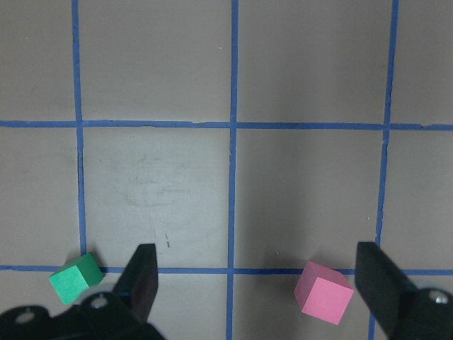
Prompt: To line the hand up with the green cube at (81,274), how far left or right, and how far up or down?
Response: 23.9 centimetres left, then 18.0 centimetres down

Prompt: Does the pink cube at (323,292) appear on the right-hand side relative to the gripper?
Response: yes

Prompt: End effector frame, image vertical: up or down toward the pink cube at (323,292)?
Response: down

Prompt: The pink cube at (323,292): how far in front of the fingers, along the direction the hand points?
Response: approx. 28.7 centimetres

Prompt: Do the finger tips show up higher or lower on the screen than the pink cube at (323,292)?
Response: higher

